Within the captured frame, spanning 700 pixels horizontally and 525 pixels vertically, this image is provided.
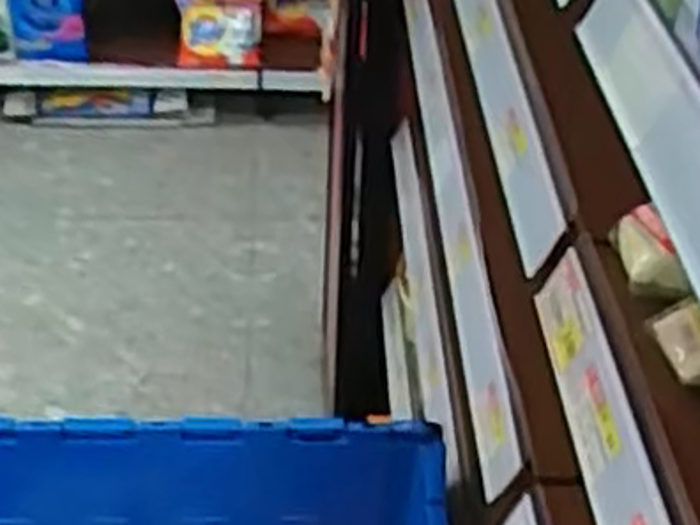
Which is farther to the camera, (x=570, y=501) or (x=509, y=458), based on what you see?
(x=509, y=458)

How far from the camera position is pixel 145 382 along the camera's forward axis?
7.566 feet

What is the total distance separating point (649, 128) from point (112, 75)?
2.498 metres

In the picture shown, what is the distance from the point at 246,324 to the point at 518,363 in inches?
60.00

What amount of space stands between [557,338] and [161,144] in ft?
7.299

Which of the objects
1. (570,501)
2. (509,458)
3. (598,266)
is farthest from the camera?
(509,458)

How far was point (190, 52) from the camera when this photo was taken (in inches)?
111.28

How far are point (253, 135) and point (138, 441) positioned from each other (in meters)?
1.858

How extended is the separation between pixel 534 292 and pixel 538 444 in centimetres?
12.8

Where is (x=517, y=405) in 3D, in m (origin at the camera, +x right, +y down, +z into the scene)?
(0.115, 0.099, 0.806)

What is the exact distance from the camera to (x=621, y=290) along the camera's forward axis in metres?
0.624

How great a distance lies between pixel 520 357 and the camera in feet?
2.581

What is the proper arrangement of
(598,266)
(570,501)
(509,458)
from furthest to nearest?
1. (509,458)
2. (570,501)
3. (598,266)

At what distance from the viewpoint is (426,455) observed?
1034 mm

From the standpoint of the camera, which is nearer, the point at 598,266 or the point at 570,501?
the point at 598,266

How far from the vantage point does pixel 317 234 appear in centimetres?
262.0

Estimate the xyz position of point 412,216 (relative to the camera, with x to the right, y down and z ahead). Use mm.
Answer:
(87, -63, 1620)

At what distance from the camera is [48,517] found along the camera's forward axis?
1.087 meters

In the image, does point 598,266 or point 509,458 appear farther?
point 509,458

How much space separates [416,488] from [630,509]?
0.506 m

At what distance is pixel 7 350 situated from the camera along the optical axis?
7.748 feet

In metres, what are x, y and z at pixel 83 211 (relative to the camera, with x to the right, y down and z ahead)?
(-0.568, -0.110, 2.646)

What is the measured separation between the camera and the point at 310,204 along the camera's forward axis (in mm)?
2688
